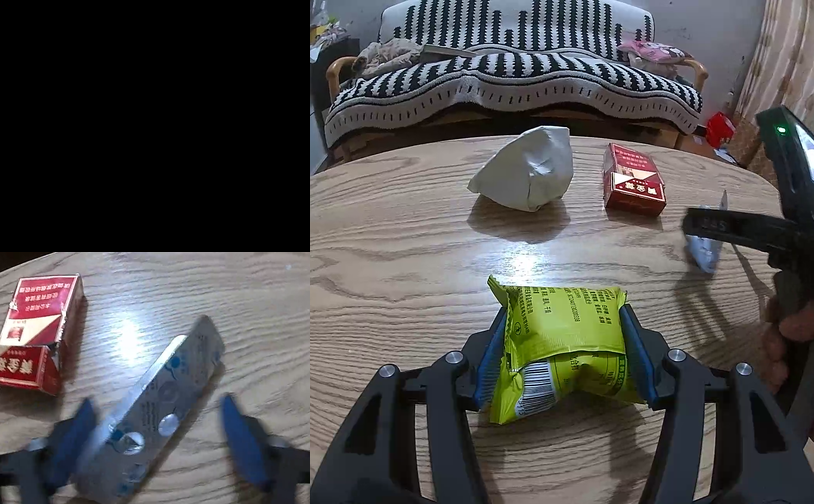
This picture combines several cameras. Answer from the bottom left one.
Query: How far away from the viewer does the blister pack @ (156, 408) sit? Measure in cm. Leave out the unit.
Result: 10.5
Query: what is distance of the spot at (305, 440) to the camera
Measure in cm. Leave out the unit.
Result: 11.5
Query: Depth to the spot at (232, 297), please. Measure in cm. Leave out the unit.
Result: 16.1
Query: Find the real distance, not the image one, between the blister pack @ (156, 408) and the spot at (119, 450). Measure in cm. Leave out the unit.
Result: 2.7
